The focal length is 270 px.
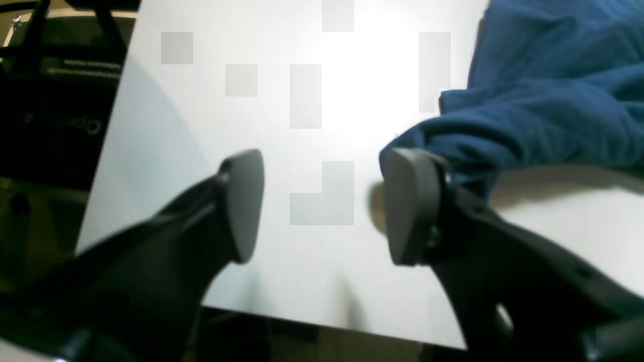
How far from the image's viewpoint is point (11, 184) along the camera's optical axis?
0.689 meters

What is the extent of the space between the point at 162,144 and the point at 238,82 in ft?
0.288

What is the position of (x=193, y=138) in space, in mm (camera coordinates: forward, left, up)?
(242, 119, 41)

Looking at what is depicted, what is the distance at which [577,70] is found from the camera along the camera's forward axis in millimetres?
218

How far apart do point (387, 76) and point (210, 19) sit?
0.178 meters

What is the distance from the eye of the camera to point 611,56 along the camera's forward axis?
0.213m

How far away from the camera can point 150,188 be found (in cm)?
23.8

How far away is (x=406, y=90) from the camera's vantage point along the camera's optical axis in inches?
9.28

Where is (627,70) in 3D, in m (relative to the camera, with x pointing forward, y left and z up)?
(0.210, -0.236, 0.089)

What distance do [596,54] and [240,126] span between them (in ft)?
0.974

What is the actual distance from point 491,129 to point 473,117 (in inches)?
0.57

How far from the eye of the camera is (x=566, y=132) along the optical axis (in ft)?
0.633

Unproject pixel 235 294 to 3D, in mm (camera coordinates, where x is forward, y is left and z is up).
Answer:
(220, 74, -89)

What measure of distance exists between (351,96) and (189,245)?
0.656 ft

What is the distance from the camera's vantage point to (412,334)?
0.207 m

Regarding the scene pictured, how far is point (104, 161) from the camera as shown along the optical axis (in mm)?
247

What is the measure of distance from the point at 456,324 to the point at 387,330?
5.2 centimetres

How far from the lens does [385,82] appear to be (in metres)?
0.238
